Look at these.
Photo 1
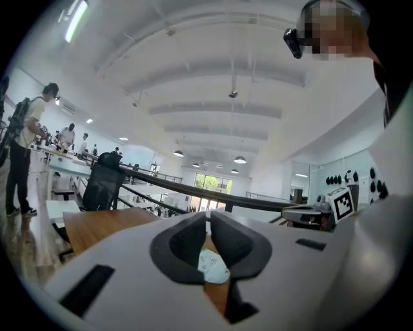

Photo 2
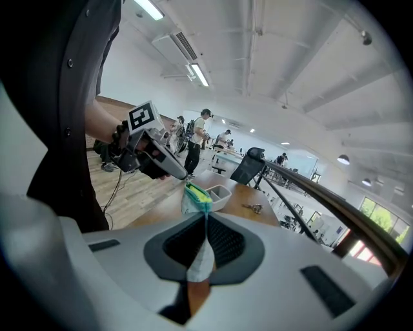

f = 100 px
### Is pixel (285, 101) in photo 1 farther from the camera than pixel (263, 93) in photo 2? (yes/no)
no

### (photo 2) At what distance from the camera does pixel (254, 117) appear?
3.58 metres

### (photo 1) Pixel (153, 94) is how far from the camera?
2.85 metres

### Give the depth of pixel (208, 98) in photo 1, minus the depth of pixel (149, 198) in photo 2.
1.65 metres

